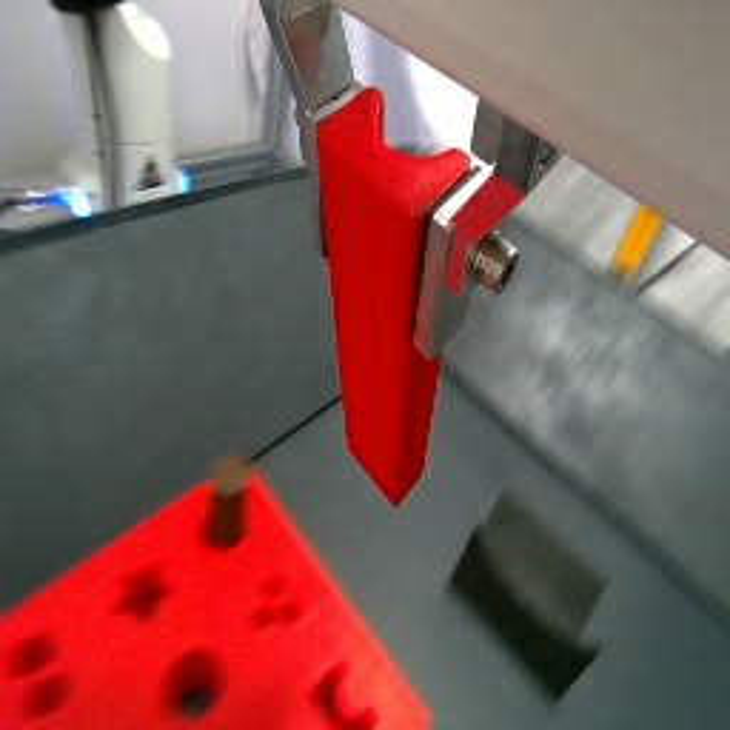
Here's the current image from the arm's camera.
depth offset point x=460, y=429 relative to point x=677, y=671 = 14.7 cm
point x=494, y=674 rearward offset from point x=183, y=691 = 7.8 cm
point x=580, y=585 depth (from camera) = 45.0 cm
